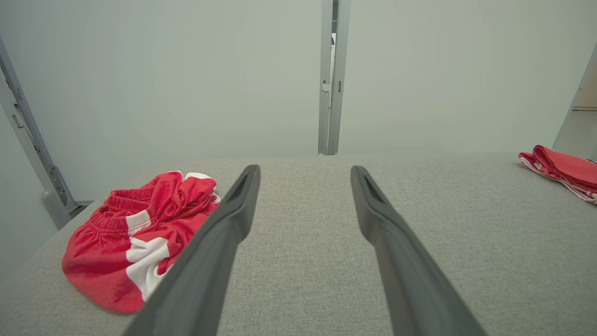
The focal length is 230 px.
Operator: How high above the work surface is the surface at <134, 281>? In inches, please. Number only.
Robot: 0.9
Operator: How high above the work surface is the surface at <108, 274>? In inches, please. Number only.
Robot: 1.1
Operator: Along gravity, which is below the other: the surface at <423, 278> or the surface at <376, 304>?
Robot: surface at <376, 304>
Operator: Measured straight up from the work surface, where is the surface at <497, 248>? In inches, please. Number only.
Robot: 0.0
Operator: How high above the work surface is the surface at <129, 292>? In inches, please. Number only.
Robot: 0.6
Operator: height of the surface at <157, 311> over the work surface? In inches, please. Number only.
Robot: 7.1
